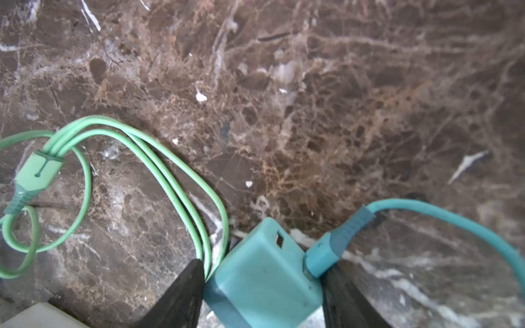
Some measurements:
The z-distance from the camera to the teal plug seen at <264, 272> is 75 millimeters.
